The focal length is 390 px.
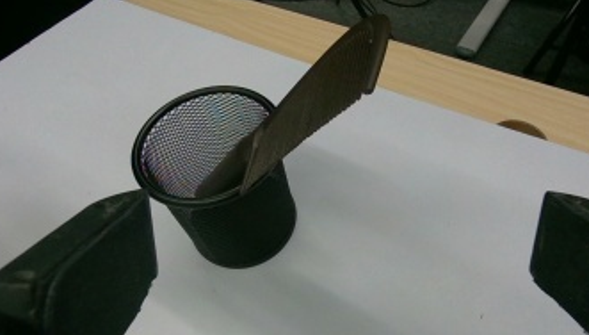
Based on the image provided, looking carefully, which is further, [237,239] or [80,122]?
[80,122]

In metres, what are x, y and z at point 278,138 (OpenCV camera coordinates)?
(-0.007, -0.013, 0.177)

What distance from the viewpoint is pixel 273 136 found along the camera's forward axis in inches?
7.37

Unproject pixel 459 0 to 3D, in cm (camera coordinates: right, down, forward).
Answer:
(64.9, -65.1, 150.3)

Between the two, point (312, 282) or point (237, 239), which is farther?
point (312, 282)

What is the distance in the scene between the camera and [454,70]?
0.410 meters

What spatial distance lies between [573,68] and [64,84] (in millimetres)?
1423

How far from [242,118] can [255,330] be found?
0.467 ft

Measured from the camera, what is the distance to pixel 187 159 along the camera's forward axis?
0.280 metres

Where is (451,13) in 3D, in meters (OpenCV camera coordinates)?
(0.596, -0.585, 1.460)

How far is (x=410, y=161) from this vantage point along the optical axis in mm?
321

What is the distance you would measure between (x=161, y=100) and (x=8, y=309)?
0.369 metres

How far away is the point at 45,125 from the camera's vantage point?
1.301 ft

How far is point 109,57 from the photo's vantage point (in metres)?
0.451

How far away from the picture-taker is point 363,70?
0.416 feet

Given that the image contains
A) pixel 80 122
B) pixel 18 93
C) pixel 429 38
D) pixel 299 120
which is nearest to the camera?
pixel 299 120

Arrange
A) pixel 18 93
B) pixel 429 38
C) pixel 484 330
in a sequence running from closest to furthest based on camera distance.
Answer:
pixel 484 330
pixel 18 93
pixel 429 38

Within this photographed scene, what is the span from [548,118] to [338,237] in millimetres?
241

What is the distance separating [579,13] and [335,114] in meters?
0.908

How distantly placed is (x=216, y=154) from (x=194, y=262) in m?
0.083

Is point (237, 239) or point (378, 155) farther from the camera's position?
point (378, 155)

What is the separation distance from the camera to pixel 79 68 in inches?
17.53

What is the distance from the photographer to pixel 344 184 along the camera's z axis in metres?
0.315
